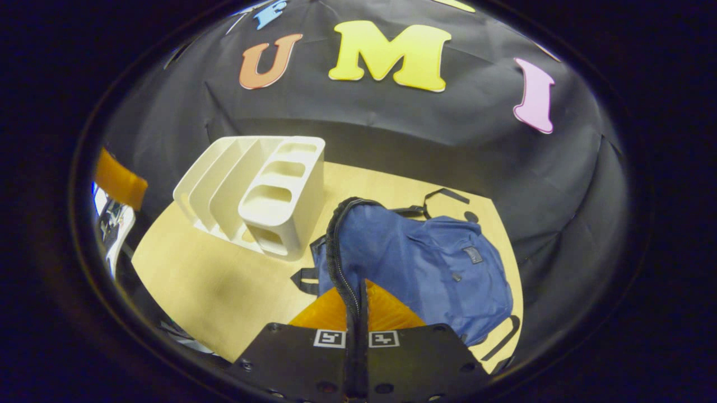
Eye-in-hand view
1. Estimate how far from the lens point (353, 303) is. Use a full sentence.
Along the camera's viewing axis, point (353, 303) is 0.11 meters out.
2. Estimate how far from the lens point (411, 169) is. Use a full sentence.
Along the camera's viewing axis, point (411, 169) is 0.63 meters out.
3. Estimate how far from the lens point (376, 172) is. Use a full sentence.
Along the camera's viewing axis, point (376, 172) is 0.68 meters out.
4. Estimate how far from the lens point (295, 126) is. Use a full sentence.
Along the camera's viewing axis, point (295, 126) is 0.62 meters out.
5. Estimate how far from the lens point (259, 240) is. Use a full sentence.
Along the camera's viewing axis, point (259, 240) is 0.36 meters out.
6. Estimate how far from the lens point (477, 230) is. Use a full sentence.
Along the camera's viewing axis, point (477, 230) is 0.36 meters out.
